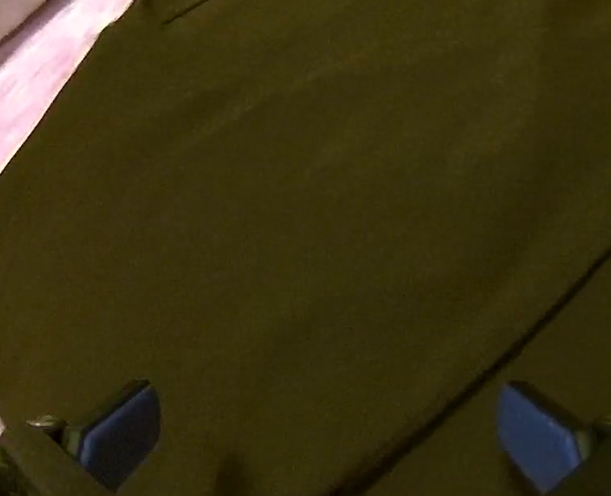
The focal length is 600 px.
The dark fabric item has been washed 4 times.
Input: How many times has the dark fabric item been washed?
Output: 4 times
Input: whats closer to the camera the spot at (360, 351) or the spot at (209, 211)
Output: The spot at (360, 351)
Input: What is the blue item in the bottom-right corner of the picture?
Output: It is the blue pad on one of the gripper's fingers.
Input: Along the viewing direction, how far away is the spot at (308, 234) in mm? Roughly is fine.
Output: 218 millimeters
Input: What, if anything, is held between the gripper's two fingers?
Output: Nothing
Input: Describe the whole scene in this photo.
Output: A large piece of dark olive-brown fabric fills most of the view, with a fold or edge running diagonally across the lower right. A pale pink surface shows at the upper left. Two blue-padded gripper fingers reach in from the bottom corners.
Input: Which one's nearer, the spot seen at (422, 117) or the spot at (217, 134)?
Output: The spot seen at (422, 117)
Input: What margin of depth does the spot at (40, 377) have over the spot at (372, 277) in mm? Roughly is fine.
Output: 35 millimeters
